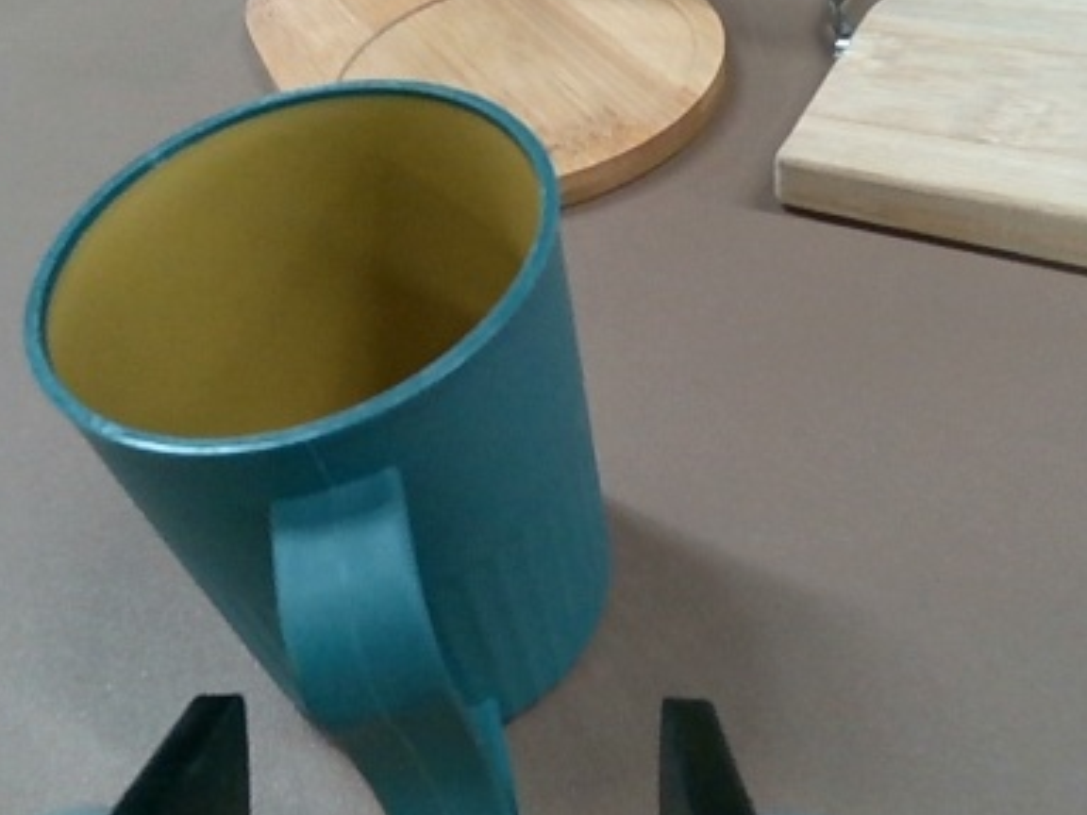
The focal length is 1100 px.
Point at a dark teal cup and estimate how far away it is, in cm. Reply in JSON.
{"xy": [298, 326], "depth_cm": 22.7}
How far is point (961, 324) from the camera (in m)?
0.259
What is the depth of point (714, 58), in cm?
33.9
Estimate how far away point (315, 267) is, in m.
0.221
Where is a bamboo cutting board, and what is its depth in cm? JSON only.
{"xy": [1079, 91], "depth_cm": 28.5}
